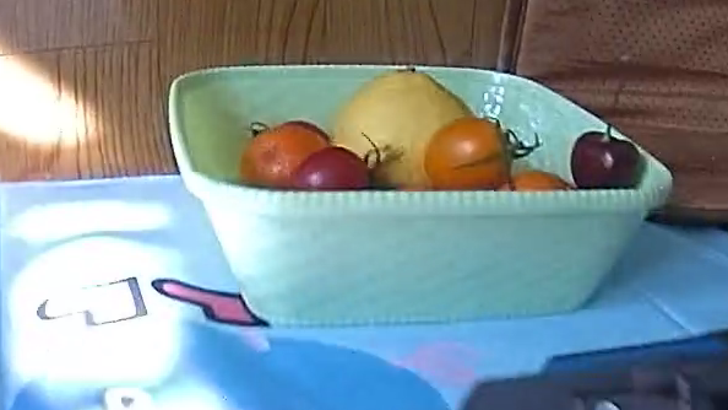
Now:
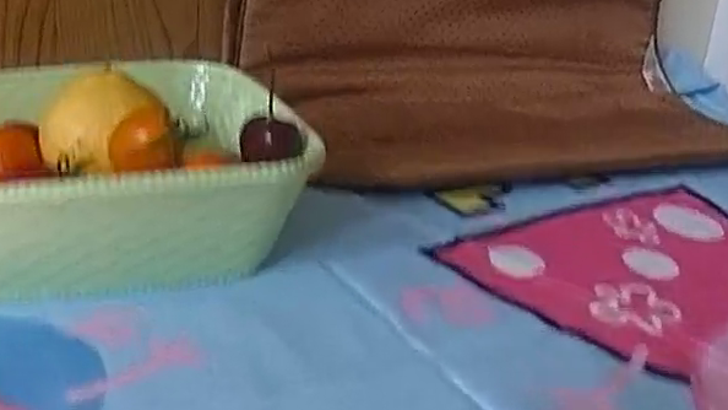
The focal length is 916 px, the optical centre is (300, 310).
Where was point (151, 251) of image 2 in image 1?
[486, 276]
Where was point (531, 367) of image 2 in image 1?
out of view
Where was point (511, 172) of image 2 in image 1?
out of view
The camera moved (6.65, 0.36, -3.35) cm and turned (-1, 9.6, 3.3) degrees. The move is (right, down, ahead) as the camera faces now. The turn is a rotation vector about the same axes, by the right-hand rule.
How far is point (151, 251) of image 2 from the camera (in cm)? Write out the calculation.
Match in image 1: (486, 276)
Lens distortion: small
With the camera's turn undone = (486, 276) rotated by (1, -9.6, -3.3) degrees = (328, 255)
Disparity in x = 328 - 151 = 177 px
Pixels from centre = 328 - 300 = 28 px
Depth = (focal length * move right - pixels from centre * move ahead) / disparity = (916 * 6.65 - 28 * (-3.35)) / 177 = (6091.4 - (-93.8)) / 177 = 6185.2 / 177 = 34.9 cm
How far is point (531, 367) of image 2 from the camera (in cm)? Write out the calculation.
Match in image 1: out of view, so can't triangulate
Estimated depth: about 32.8 cm
